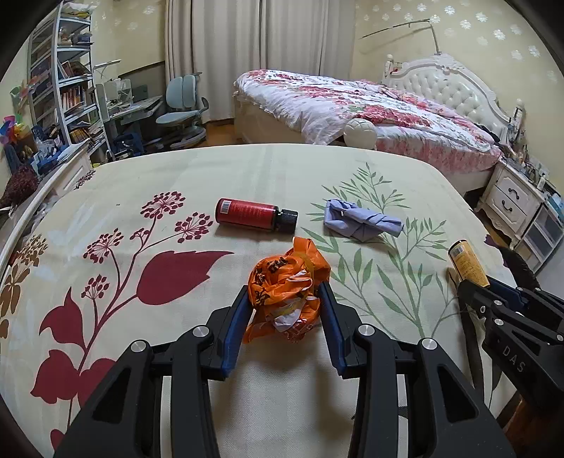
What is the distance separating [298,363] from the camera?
0.371 ft

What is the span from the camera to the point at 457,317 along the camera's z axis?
0.127 m

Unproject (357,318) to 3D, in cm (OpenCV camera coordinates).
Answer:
(3.2, 3.5, 8.5)

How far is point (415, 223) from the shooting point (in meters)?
0.208

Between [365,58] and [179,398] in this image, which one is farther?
[365,58]

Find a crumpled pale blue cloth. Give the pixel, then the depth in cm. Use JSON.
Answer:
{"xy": [359, 221], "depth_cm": 18.0}

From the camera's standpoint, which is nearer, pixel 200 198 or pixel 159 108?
pixel 200 198

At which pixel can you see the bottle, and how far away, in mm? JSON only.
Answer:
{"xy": [467, 262], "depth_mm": 131}

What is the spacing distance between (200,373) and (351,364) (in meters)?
0.050

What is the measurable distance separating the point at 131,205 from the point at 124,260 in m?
0.097

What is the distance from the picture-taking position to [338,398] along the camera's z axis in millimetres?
96

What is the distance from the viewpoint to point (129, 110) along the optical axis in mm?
1281

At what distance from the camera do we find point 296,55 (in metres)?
2.071

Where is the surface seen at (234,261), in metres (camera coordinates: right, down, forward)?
(-0.038, 0.020, 0.167)

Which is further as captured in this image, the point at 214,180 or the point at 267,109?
the point at 267,109

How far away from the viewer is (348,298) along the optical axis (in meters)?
0.145

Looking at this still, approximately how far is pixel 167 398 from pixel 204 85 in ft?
9.317

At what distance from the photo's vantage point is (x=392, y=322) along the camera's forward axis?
5.13 inches

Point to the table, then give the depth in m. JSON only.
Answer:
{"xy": [282, 169], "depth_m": 0.277}

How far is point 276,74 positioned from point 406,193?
186.9 centimetres
